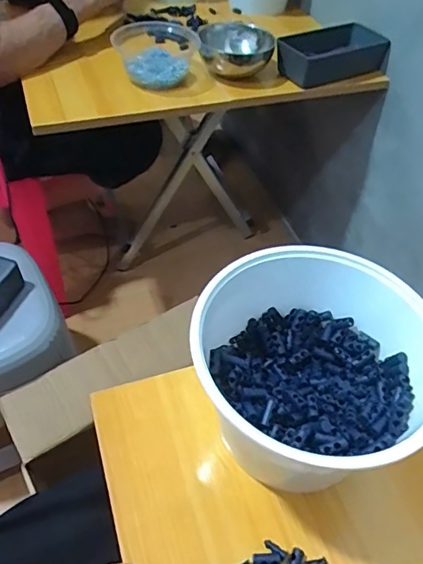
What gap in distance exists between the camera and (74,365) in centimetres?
71.4

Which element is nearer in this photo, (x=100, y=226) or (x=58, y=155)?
(x=58, y=155)

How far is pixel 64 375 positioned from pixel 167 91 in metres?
0.475

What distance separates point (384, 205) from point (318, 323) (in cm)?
62.0

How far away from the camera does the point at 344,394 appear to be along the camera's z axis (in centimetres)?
34.6

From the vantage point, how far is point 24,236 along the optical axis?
3.156 ft

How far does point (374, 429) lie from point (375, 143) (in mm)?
731

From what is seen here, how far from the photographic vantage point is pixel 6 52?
2.283ft

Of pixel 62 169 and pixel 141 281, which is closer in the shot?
pixel 62 169

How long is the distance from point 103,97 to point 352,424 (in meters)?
0.747

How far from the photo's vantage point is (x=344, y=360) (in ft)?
1.249

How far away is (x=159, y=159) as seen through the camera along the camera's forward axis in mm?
1202

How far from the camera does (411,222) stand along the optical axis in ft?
2.732

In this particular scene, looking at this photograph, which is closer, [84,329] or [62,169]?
[62,169]

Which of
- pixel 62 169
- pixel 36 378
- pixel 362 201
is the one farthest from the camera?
pixel 362 201

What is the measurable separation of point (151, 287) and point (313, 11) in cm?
68.1

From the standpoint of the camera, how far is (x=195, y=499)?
35.1cm

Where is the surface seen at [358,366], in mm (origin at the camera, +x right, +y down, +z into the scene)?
(113, 65, 369)

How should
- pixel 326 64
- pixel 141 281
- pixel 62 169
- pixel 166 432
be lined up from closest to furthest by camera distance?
pixel 166 432, pixel 326 64, pixel 62 169, pixel 141 281

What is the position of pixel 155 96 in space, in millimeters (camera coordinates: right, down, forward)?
(-90, -299, 777)

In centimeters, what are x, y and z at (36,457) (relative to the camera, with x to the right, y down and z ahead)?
(-23.9, 24.0, 65.9)

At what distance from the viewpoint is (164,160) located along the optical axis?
1214mm

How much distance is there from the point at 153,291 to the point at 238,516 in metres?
0.790
